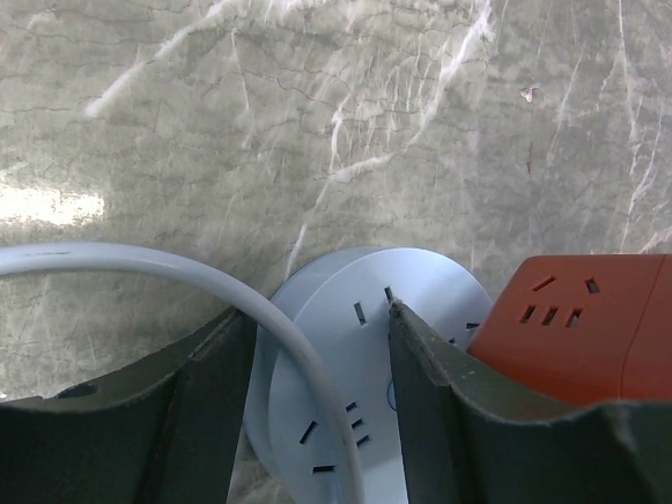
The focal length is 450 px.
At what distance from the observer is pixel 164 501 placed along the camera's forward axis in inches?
2.98

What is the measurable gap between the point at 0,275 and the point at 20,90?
0.174ft

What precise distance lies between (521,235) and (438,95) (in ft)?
0.262

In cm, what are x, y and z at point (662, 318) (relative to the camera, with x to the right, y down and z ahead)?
(7.8, 1.6, 10.6)

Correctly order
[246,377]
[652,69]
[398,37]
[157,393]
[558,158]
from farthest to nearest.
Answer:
[652,69] → [558,158] → [398,37] → [246,377] → [157,393]

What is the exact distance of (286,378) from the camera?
136mm

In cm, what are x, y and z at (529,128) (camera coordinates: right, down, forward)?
(9.7, -6.2, 22.7)

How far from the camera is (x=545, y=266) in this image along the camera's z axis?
0.470ft

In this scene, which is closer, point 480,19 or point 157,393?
point 157,393

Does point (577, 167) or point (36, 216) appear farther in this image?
point (577, 167)

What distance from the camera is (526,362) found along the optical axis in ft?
0.375

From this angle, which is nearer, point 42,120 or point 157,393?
point 157,393

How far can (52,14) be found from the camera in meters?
0.133

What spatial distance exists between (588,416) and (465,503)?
36mm

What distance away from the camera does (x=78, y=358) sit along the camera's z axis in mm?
135

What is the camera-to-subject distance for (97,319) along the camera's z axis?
0.452ft

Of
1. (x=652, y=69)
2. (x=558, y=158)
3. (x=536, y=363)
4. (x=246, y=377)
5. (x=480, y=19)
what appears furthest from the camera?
(x=652, y=69)

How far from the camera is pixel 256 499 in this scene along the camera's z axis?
16.0 cm

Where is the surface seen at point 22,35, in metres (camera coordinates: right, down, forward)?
(-0.090, -0.062, 0.130)

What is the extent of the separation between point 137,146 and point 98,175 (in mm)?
15

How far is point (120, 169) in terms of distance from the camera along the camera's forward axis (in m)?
0.141

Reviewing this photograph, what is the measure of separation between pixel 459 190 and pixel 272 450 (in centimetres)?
13.5

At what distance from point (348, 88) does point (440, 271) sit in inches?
3.15
